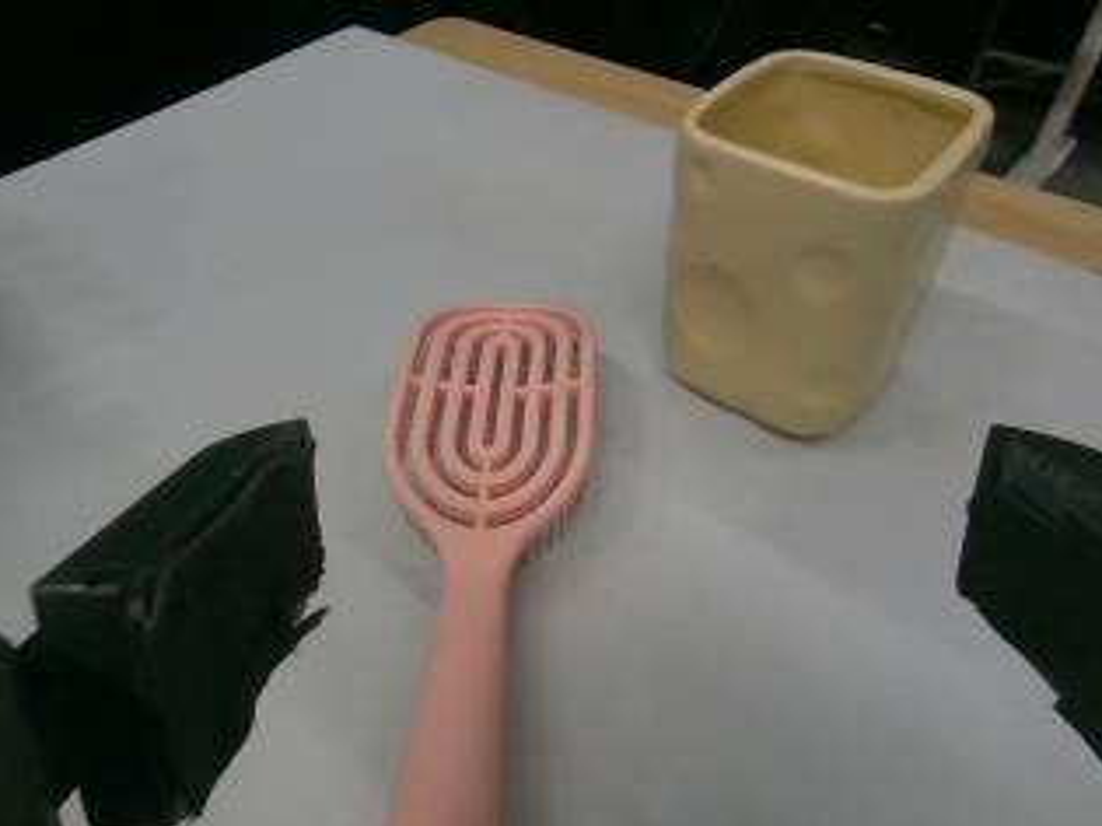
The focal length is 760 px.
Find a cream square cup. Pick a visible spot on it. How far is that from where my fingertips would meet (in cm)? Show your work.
Where the fingertips would meet: at (621, 477), depth ≈ 11.2 cm
Cream square cup: at (827, 145), depth ≈ 28.8 cm
Ahead = object depth − fingertip depth = 28.8 − 11.2 = 17.6 cm
Right of the fingertips ≈ 9.3 cm
Down from the fingertips ≈ -11.3 cm
Total distance = √(ahead² + right² + down²) = √(17.6² + 9.3² + (-11.3)²) = 22.9 cm
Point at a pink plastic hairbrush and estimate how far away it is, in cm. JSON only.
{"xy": [488, 432], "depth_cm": 26.8}
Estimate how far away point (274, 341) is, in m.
0.345
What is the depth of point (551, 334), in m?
0.296
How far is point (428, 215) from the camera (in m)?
0.410
